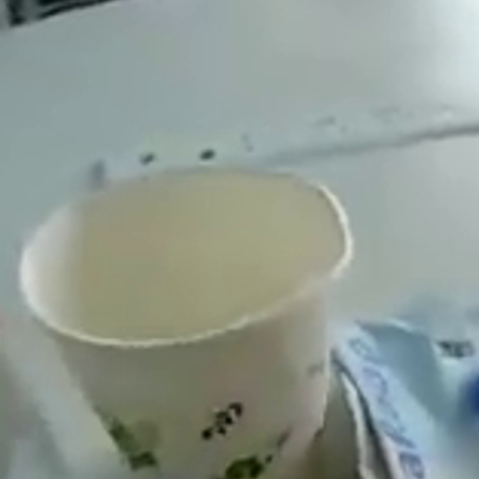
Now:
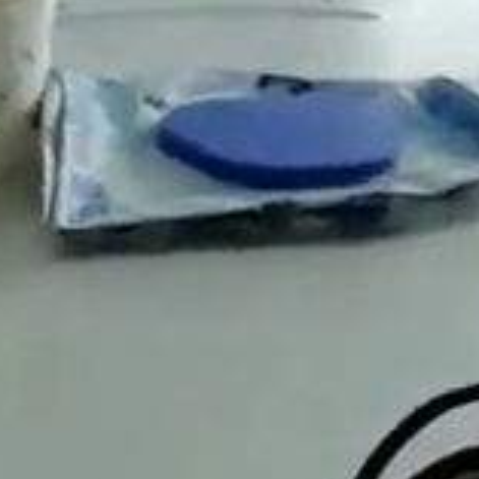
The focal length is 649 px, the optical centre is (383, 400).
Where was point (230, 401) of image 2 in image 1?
out of view
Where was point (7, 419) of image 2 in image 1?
out of view
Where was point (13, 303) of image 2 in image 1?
out of view
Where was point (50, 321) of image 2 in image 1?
out of view
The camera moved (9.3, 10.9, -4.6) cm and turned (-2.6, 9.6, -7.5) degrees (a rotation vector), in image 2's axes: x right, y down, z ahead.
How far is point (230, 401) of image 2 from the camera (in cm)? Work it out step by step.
In image 1: out of view, so can't triangulate
Depth by eye: about 17.6 cm
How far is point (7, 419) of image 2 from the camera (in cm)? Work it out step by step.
In image 1: out of view, so can't triangulate
Depth by eye: about 15.4 cm
